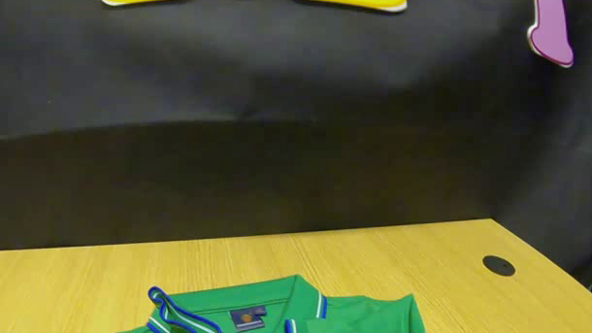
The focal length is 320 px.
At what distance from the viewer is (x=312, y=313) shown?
0.742 ft

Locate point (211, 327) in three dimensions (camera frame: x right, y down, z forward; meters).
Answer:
(-0.058, 0.131, 0.186)

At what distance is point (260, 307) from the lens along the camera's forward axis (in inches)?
8.98

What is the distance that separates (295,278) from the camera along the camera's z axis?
0.869 feet

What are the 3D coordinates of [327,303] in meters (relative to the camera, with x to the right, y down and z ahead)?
(0.033, 0.135, 0.249)

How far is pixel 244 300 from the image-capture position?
233 mm

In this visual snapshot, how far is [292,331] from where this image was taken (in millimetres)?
202

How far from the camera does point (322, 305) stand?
237mm

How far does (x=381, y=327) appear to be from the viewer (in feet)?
0.715

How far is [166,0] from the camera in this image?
0.726 ft

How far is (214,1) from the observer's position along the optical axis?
0.766ft
